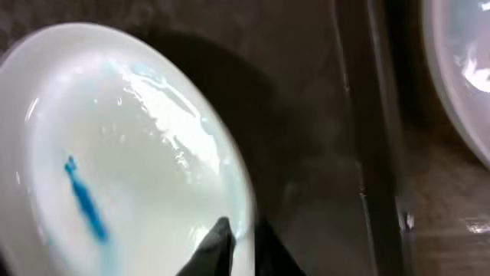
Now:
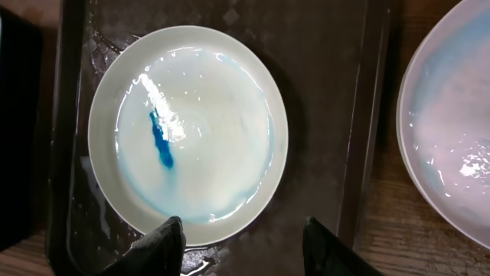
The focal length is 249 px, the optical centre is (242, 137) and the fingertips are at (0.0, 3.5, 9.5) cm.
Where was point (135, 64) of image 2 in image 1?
[21, 101]
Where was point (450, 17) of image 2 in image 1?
out of view
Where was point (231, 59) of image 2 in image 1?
[149, 68]
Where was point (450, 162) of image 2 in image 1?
out of view
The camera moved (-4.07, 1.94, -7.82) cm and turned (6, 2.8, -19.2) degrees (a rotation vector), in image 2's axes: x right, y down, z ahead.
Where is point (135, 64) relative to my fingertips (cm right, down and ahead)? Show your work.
In image 1: (21, 101)
Lens distortion: small
Without the rotation = (21, 101) rotated by (-6, -2.8, 19.2) degrees = (25, 52)
Shift in x = 25 - 135 = -110 px
Pixels from centre = 25 - 242 = -217 px
Depth = (focal length * move right - pixels from centre * move ahead) / shift = (249 * (-4.07) - (-217) * (-7.82)) / (-110) = (-1013.43 - 1696.94) / (-110) = -2710.37 / (-110) = 24.6 cm
Right of the camera = (x - centre x) * depth / focal length = (135 - 242) * 24.6 / 249 = -10.6 cm
Down from the camera = (y - centre y) * depth / focal length = (64 - 137) * 24.6 / 249 = -7.2 cm
Offset = (right, down, depth) - fingertips = (-10.6, -7.2, 24.6) - (0.0, 3.5, 9.5) = (-10.6, -10.7, 15.1) cm
Would closing now pinch that exact spot? no
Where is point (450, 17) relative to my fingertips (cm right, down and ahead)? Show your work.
In image 1: out of view, so can't triangulate
Depth ≈ 16.1 cm
Right of the camera ≈ 13.6 cm
Down from the camera ≈ -7.8 cm
Offset = (right, down, depth) - fingertips = (13.6, -7.8, 16.1) - (0.0, 3.5, 9.5) = (13.6, -11.3, 6.6) cm
Would closing now pinch that exact spot? no
